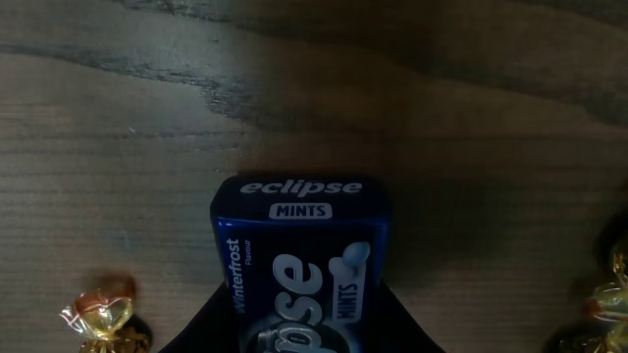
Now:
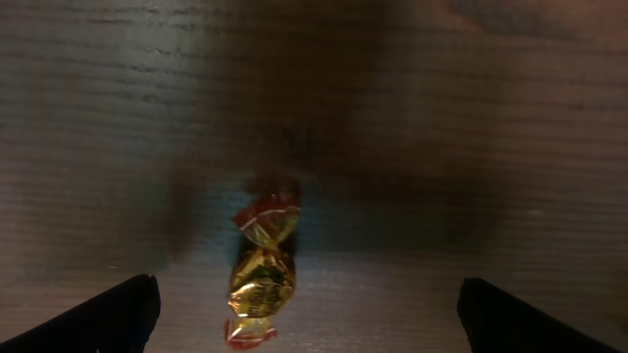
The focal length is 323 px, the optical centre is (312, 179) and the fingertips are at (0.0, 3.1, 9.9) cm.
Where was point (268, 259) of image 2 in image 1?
[98, 351]
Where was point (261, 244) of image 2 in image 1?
[91, 337]
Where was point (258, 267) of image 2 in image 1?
out of view
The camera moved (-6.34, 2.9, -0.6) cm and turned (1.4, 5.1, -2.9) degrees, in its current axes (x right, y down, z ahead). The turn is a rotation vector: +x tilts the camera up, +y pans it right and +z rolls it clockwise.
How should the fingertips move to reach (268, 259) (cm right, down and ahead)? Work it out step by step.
Same point in image 1: (98, 351)
Lens distortion: small
Without the rotation = (98, 351) rotated by (-1.4, -5.1, 2.9) degrees = (41, 361)
Parallax in x = 41 - 268 = -227 px
Pixels from centre = 41 - 312 = -271 px
Depth = (focal length * move right - pixels from centre * move ahead) / parallax = (323 * (-6.34) - (-271) * (-0.6)) / (-227) = (-2047.82 - 162.6) / (-227) = -2210.42 / (-227) = 9.7 cm
Right of the camera = (x - centre x) * depth / focal length = (268 - 312) * 9.7 / 323 = -1.3 cm
Down from the camera = (y - centre y) * depth / focal length = (259 - 179) * 9.7 / 323 = 2.4 cm
From the fingertips = (right, down, depth) - fingertips = (-1.3, 2.4, 9.7) - (0.0, 3.1, 9.9) = (-1.3, -0.7, -0.2) cm
Would the fingertips close on that exact spot? yes
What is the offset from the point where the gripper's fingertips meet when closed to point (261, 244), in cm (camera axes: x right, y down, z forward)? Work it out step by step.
Same point in image 1: (91, 337)
Lens distortion: small
Without the rotation = (91, 337) rotated by (-1.4, -5.1, 2.9) degrees = (34, 345)
Parallax in x = 34 - 261 = -227 px
Pixels from centre = 34 - 312 = -278 px
Depth = (focal length * move right - pixels from centre * move ahead) / parallax = (323 * (-6.34) - (-278) * (-0.6)) / (-227) = (-2047.82 - 166.8) / (-227) = -2214.62 / (-227) = 9.8 cm
Right of the camera = (x - centre x) * depth / focal length = (261 - 312) * 9.8 / 323 = -1.5 cm
Down from the camera = (y - centre y) * depth / focal length = (244 - 179) * 9.8 / 323 = 2.0 cm
From the fingertips = (right, down, depth) - fingertips = (-1.5, 2.0, 9.8) - (0.0, 3.1, 9.9) = (-1.5, -1.1, -0.1) cm
Would the fingertips close on that exact spot? yes
